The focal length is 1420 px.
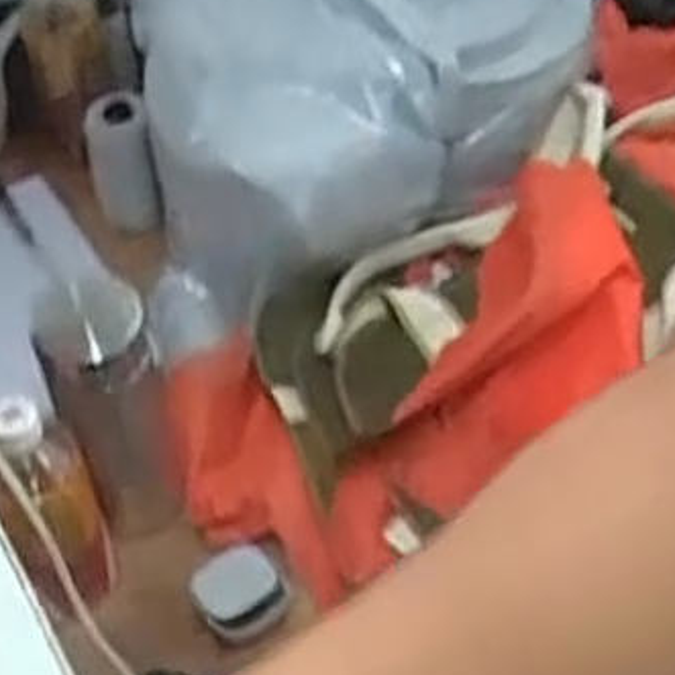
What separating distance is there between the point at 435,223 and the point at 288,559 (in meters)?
0.29

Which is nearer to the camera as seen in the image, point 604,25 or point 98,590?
point 98,590

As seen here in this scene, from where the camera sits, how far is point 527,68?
108.3cm

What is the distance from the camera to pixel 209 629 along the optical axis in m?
0.94

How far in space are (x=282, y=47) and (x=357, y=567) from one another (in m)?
0.37

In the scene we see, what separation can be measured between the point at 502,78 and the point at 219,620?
0.45 metres

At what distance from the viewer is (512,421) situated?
0.96 metres

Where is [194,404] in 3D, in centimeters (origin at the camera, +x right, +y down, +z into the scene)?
(-10.3, 4.8, 102.6)

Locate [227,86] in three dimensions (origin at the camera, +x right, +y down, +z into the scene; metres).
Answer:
(-0.080, -0.182, 1.021)

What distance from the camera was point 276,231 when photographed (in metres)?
1.02

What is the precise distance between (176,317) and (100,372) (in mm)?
181

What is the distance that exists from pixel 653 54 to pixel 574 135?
6.63 inches

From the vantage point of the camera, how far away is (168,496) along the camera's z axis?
1.03m

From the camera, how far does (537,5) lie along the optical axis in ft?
3.60

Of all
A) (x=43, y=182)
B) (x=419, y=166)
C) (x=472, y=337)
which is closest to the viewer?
(x=472, y=337)

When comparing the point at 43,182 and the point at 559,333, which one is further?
the point at 43,182

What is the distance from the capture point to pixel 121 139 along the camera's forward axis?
1.16 meters

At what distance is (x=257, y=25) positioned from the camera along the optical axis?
103.7cm

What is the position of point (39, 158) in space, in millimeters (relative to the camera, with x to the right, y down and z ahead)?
(-268, -162, 1271)

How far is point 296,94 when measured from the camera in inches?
39.58

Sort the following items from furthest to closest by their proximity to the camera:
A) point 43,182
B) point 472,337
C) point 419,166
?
point 43,182 > point 419,166 > point 472,337

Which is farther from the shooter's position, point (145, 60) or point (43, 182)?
point (43, 182)

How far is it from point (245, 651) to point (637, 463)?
608mm
